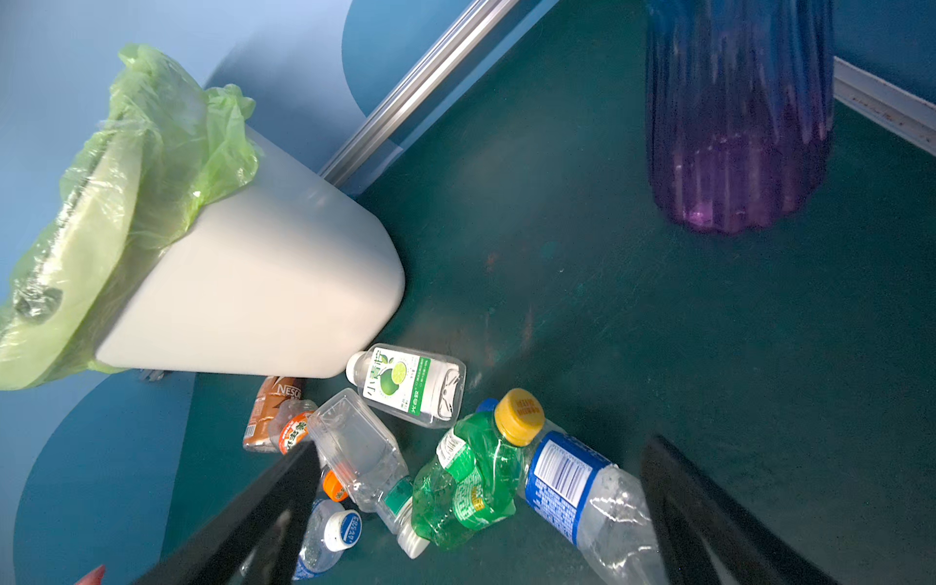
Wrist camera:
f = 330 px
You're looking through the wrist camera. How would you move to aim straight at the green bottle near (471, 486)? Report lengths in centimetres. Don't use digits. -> Right zero centimetres; down fifteen centimetres
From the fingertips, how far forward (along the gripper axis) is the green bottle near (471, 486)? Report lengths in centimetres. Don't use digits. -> Eight centimetres
